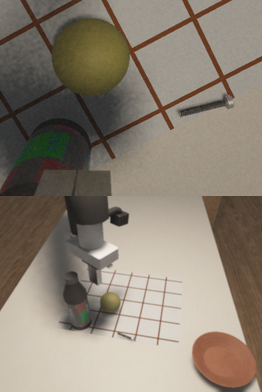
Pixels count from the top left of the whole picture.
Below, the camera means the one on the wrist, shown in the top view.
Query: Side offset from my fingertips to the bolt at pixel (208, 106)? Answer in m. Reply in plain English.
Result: For the fingers to line up with the bolt at pixel (208, 106), the hand should shift 0.099m right.
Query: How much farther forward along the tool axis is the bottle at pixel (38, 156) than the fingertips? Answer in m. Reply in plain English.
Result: Along where the gripper points, the separation between its tips and the bottle at pixel (38, 156) is 0.061m.
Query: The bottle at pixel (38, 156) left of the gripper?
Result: Yes.
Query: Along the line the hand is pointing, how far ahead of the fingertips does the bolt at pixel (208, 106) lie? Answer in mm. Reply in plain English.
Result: The forward offset of the bolt at pixel (208, 106) from the gripper's fingertips along the gripper's pointing direction is 121mm.
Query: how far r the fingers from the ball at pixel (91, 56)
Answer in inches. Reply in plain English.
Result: The Euclidean distance from the gripper fingertips to the ball at pixel (91, 56) is 3.3in.
